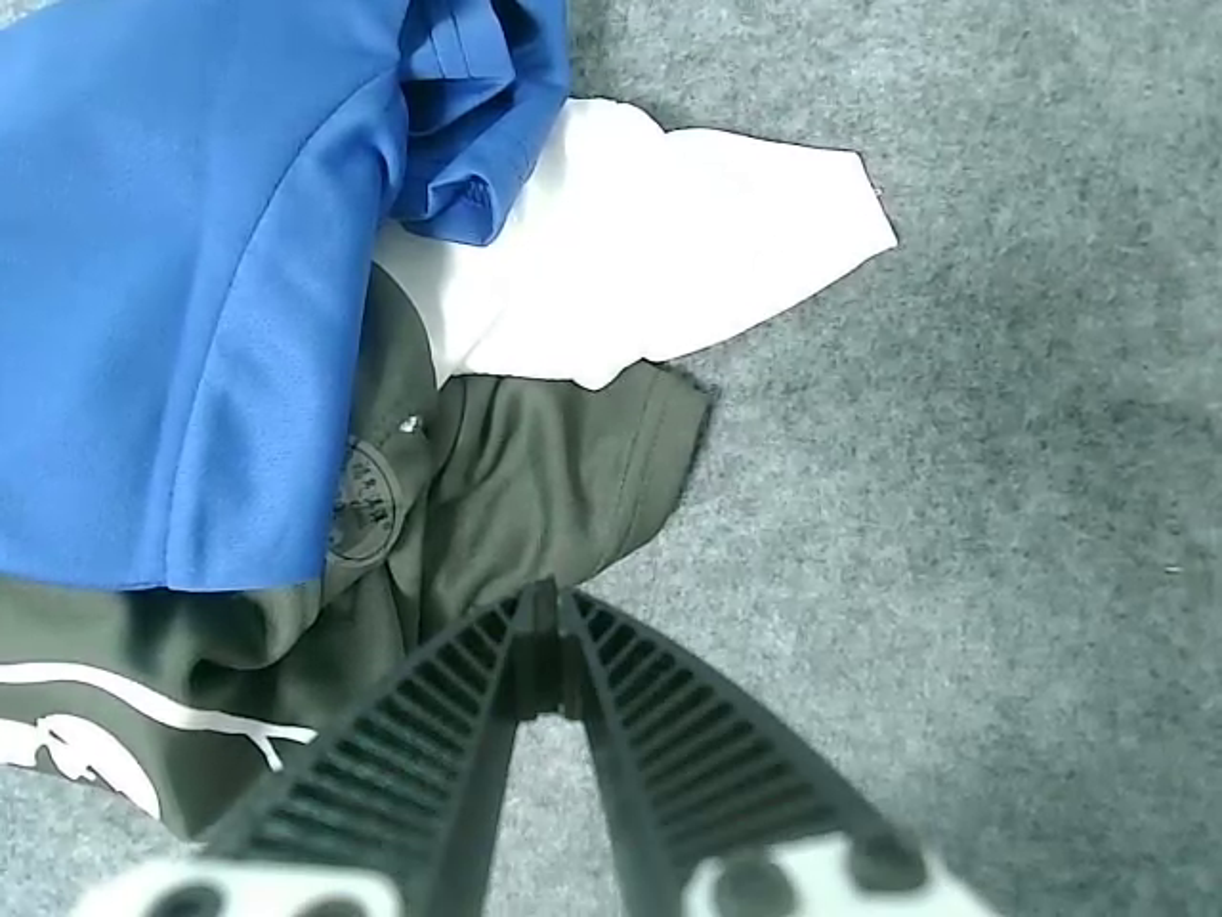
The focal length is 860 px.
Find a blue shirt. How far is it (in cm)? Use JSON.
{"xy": [191, 289], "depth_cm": 19.8}
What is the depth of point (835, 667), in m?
0.258
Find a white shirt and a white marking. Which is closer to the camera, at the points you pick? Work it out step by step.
White shirt: at (650, 247), depth ≈ 25.3 cm
White marking: at (77, 734), depth ≈ 21.2 cm
Depths: 21.2 < 25.3
Closer: white marking
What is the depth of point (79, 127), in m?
0.193
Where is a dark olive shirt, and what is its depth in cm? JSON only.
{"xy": [514, 476], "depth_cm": 25.9}
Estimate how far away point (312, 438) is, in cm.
20.4
